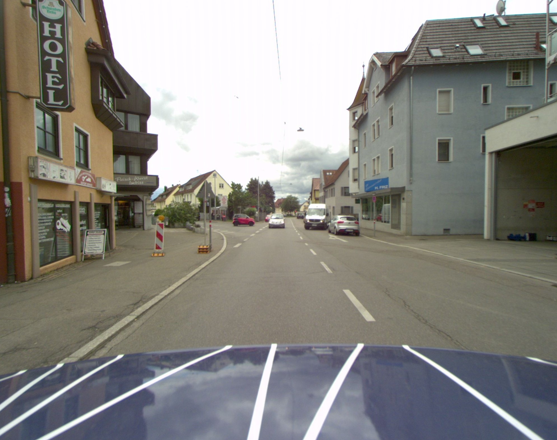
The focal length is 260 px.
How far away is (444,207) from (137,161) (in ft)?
68.2

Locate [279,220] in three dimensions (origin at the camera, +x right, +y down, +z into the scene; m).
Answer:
(0.10, 0.10, 27.76)

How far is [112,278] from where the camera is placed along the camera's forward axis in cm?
674

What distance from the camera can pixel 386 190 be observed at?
17418 mm

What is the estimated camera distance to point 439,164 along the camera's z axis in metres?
16.3

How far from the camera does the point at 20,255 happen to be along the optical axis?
5717 mm

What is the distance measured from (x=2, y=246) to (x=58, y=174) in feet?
7.69

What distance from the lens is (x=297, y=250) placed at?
38.0 feet

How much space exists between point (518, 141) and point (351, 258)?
9.70 m

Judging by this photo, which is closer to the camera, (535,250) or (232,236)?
(535,250)

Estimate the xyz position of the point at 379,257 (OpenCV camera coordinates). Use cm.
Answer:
(385, 141, 986)

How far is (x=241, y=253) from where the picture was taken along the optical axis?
11.2 m

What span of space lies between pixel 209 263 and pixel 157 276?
7.24 feet

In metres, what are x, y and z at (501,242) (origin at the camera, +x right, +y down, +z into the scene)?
(11.40, 1.13, 13.31)

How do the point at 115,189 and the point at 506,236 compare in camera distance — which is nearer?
the point at 115,189

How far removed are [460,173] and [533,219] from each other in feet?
14.6

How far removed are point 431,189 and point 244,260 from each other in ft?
44.1

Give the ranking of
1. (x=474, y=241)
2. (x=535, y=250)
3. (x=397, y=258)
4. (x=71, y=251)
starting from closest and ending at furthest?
(x=71, y=251) → (x=397, y=258) → (x=535, y=250) → (x=474, y=241)

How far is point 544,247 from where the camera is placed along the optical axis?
11.7 m

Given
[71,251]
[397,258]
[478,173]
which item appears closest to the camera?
[71,251]

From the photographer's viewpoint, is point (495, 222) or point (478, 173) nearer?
point (495, 222)

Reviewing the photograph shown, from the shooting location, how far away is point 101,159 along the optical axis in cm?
1056

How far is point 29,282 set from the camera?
5990 millimetres
